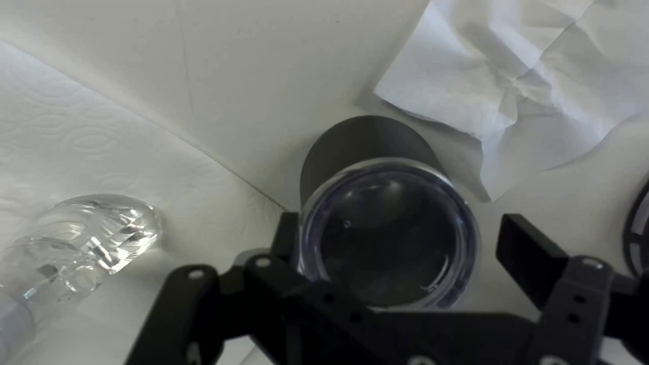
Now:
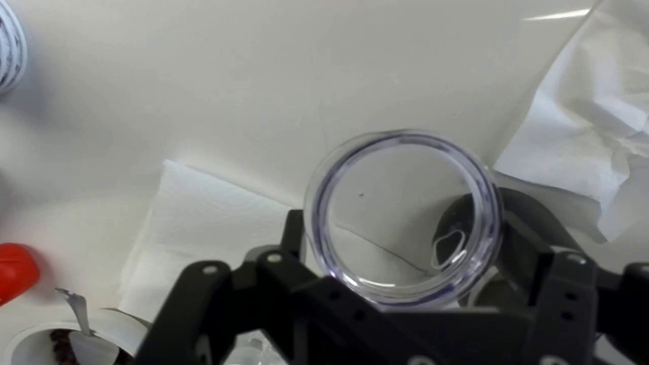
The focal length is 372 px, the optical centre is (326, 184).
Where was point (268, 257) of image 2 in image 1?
on the gripper
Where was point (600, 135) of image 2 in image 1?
[492, 70]
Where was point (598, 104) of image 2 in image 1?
[492, 32]
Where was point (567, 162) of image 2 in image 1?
[455, 97]
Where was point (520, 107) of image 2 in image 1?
[412, 25]
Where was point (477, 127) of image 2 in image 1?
[364, 42]
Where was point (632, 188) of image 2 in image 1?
[519, 139]
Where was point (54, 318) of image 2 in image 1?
out of view
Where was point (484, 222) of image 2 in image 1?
moved
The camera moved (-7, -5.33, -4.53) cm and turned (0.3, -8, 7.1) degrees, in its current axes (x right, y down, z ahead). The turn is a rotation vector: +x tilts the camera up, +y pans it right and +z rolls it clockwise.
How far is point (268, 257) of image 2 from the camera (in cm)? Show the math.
Same point in image 1: it moves with the camera, so can't triangulate
Estimated depth ~ 11.7 cm
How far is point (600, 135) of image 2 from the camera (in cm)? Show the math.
Same point in image 1: (492, 70)
Lens distortion: small
With the camera's turn undone = (492, 70) rotated by (-0.3, 8, -7.1) degrees = (541, 39)
Parallax in y = 39 - 135 = -96 px
Pixels from centre = 39 - 184 = -145 px
Depth = (focal length * move down - pixels from centre * move ahead) / parallax = (372 * (-5.33) - (-145) * (-4.53)) / (-96) = (-1982.76 - 656.85) / (-96) = -2639.61 / (-96) = 27.5 cm
